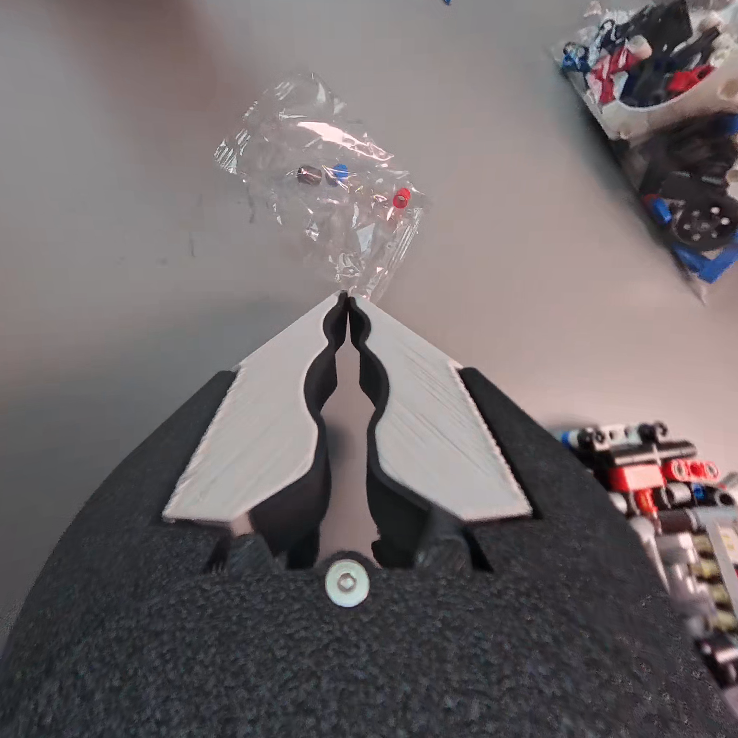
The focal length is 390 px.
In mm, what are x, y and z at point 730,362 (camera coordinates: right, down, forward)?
(203, -6, 229)

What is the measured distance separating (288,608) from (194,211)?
16.6cm

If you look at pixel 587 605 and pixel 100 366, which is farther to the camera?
pixel 100 366

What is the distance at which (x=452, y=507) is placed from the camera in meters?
0.068

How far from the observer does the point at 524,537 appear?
0.065m

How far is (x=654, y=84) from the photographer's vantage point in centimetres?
21.0

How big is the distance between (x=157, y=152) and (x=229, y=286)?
0.074m

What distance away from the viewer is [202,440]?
77mm

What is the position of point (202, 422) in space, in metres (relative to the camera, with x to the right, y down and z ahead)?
(-0.035, 0.011, 0.081)

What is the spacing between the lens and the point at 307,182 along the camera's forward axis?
182 millimetres

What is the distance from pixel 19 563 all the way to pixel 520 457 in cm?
15.2

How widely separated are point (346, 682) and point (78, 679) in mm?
30

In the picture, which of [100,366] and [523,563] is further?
[100,366]

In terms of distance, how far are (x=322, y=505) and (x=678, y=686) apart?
56 mm

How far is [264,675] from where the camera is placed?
47mm

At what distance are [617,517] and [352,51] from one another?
0.856 ft

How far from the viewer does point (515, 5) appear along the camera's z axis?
0.865ft

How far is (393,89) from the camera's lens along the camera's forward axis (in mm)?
212

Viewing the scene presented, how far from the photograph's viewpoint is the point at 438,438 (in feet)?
0.263

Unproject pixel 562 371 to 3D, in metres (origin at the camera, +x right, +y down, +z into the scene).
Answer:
(0.095, -0.001, 0.197)
